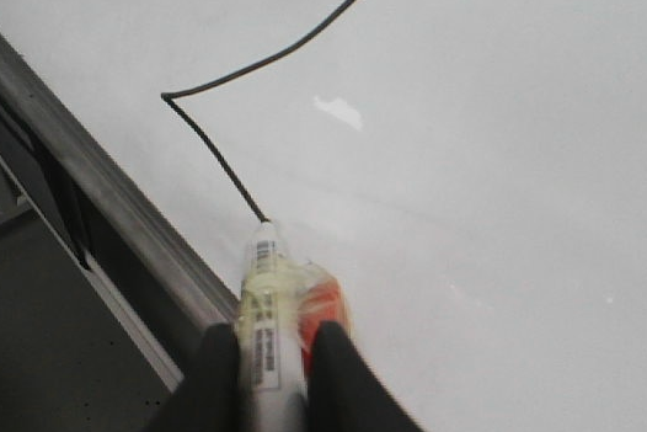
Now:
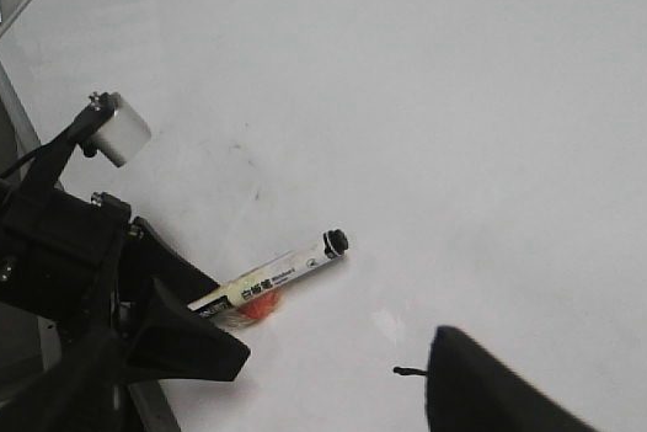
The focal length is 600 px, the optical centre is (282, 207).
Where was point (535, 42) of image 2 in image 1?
out of view
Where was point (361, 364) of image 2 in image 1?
out of view
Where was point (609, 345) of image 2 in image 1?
out of view
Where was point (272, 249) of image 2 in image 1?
out of view
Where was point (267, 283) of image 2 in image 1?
out of view
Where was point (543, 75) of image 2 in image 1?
out of view
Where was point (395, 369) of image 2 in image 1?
out of view
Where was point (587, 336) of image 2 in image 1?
out of view
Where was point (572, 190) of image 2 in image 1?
out of view
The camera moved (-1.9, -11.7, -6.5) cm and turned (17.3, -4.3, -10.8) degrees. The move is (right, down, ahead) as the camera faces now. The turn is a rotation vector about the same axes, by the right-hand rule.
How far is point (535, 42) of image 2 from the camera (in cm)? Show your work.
In image 1: out of view, so can't triangulate
Depth: about 33.0 cm
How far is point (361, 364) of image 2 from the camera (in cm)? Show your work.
In image 1: out of view, so can't triangulate
Depth: about 32.1 cm
